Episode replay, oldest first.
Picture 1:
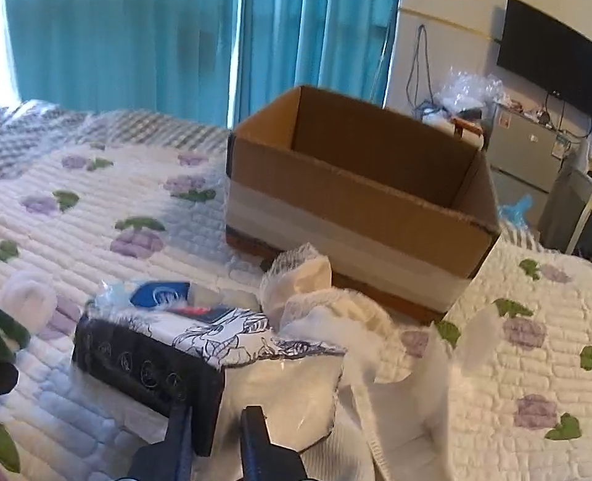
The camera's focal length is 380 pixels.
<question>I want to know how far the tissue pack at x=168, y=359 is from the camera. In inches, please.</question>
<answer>Roughly 4.6 inches.</answer>
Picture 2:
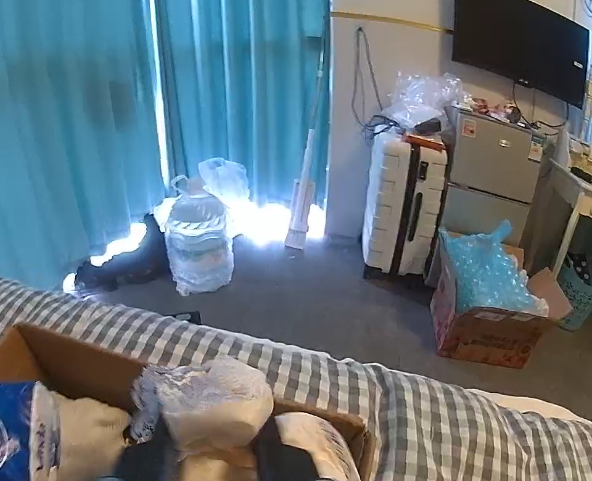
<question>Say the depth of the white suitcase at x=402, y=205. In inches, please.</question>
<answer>Roughly 58.5 inches.</answer>
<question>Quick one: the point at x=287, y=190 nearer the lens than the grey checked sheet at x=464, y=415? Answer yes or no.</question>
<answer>No.</answer>
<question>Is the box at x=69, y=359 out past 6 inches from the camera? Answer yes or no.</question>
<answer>Yes.</answer>
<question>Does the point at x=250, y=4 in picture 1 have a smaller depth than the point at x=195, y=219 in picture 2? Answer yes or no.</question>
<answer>No.</answer>
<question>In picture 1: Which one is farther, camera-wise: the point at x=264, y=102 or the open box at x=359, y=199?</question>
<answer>The point at x=264, y=102.</answer>
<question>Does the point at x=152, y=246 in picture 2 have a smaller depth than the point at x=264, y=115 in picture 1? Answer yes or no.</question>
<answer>No.</answer>
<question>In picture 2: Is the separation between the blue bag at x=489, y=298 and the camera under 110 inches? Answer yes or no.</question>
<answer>Yes.</answer>
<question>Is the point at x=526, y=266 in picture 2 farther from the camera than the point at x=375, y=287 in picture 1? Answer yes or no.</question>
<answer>Yes.</answer>
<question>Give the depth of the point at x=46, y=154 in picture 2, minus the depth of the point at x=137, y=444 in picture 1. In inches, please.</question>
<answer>39.8 inches.</answer>
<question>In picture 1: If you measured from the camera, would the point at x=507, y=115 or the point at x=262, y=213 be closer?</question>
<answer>The point at x=262, y=213.</answer>
